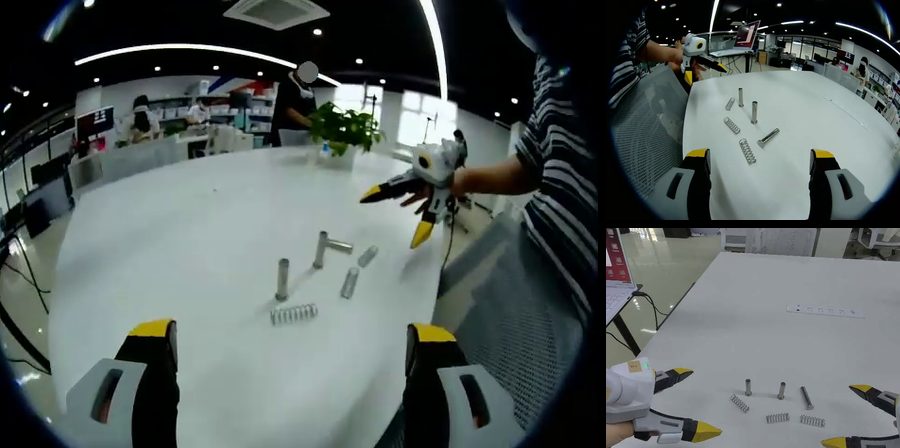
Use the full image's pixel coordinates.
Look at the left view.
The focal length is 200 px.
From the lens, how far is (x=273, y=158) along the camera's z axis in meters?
1.041

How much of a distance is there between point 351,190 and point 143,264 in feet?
1.996

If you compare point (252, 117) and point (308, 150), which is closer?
point (308, 150)

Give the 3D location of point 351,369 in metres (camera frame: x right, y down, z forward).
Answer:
(0.052, 0.144, 0.156)

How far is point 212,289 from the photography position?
0.234 meters

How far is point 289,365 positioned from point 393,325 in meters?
0.134

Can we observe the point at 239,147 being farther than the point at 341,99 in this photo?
No

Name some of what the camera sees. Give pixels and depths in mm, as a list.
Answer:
- potted plant (346, 130): 848 mm

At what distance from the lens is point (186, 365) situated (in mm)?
137

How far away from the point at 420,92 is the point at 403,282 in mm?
5094

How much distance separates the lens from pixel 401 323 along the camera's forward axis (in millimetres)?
207

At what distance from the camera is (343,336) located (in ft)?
0.631

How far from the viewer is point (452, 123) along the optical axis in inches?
119.76

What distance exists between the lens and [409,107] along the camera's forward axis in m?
3.595

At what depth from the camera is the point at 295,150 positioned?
131.9 centimetres

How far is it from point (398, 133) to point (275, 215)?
4793mm

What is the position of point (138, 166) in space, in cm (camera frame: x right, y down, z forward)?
(-91.7, -34.3, 84.1)

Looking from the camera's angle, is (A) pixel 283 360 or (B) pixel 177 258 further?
(B) pixel 177 258
